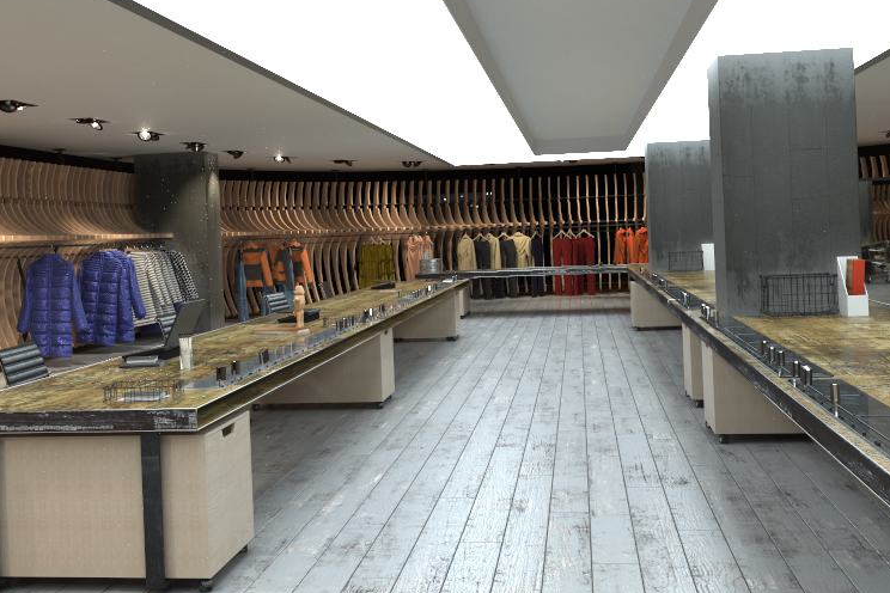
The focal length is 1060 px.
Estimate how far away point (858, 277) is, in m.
7.018
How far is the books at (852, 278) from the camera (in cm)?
704.8
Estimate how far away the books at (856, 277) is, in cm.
704.5
